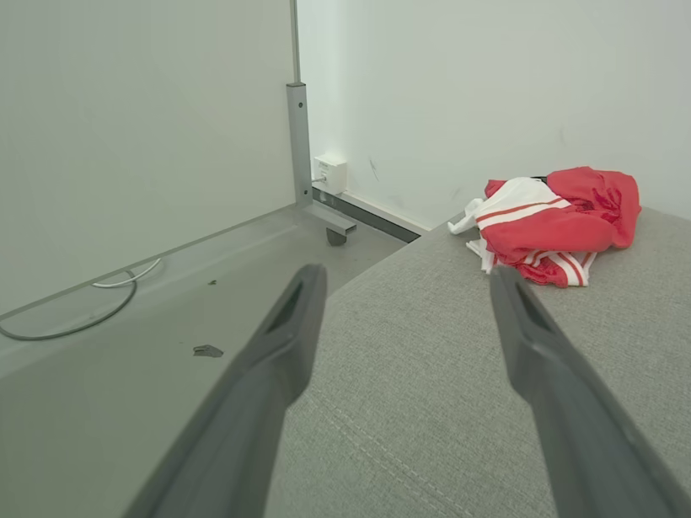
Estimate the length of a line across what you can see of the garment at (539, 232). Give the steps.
Physical size: about 17.1 cm
Opposite edges: (468, 243), (635, 218)
Size in the image = sqrt((635 - 468)^2 + (243 - 218)^2) = 169 px
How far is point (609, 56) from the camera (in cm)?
62.2
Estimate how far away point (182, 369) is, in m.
0.611
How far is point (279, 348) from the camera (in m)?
0.077
